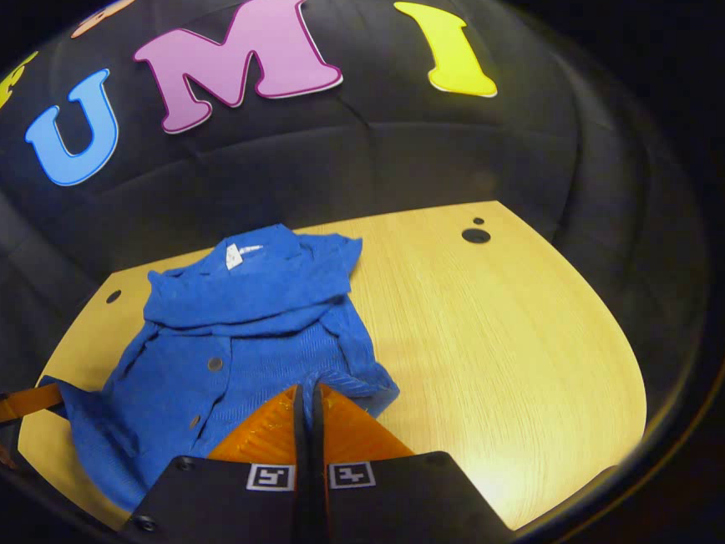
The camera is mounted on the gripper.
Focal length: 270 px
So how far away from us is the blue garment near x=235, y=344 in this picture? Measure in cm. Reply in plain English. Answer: About 31.7 cm.
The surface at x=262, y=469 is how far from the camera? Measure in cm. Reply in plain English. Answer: It's about 5.7 cm away.
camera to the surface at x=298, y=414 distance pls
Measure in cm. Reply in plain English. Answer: Around 10.5 cm.
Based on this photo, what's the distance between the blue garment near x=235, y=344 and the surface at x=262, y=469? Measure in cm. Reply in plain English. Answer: I get 29.9 cm.
